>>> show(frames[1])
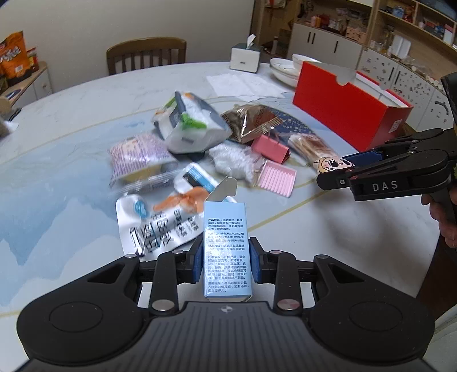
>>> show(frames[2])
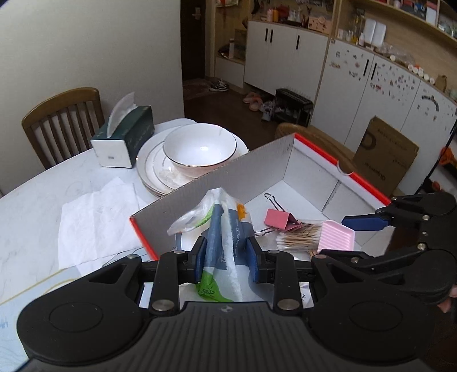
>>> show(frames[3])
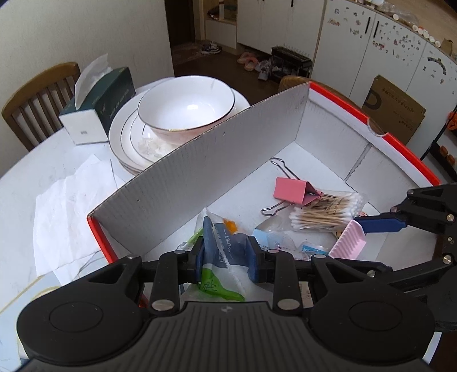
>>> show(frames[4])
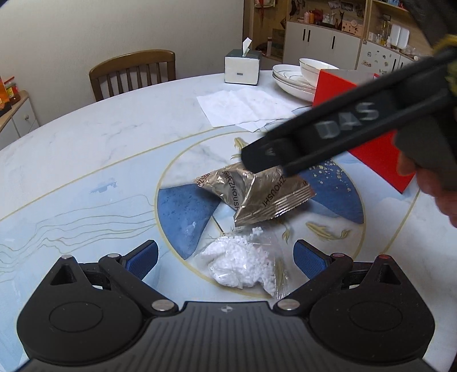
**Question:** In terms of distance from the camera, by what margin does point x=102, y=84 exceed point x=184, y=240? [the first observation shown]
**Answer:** 27.1 cm

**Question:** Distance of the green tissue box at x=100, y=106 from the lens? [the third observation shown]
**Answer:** 27.6 cm

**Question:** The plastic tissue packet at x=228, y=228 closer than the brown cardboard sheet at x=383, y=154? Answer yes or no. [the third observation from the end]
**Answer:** yes

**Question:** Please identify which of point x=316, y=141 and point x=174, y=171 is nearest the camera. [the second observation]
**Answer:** point x=174, y=171

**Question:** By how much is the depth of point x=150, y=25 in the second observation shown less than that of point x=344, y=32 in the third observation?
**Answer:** 30.3 cm

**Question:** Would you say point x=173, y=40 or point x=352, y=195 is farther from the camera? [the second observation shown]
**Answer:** point x=173, y=40

